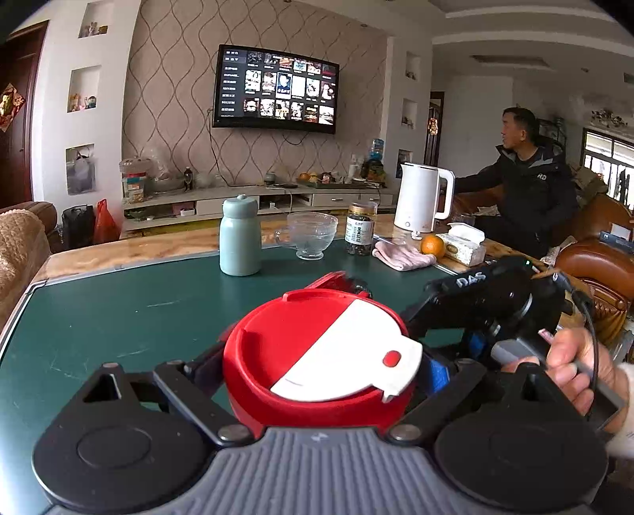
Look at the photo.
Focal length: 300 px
1. is the spot at <163, 136> closer than 48 inches to the camera
No
2. What's the distance to the spot at <428, 303> from the camera position, in inches?
Approx. 6.7 inches
3. What's nearer the camera in this picture, the spot at <193, 348> or the spot at <472, 68>?
The spot at <193, 348>
4. How far away does the spot at <339, 209> sit from the point where this was shot, in inches?
Approx. 95.8 inches
5. What is the depth value of the spot at <378, 326>, in inches?
Approx. 5.2 inches
6. what is distance of the spot at <168, 306> to the camera
[inches]
Approx. 15.7 inches
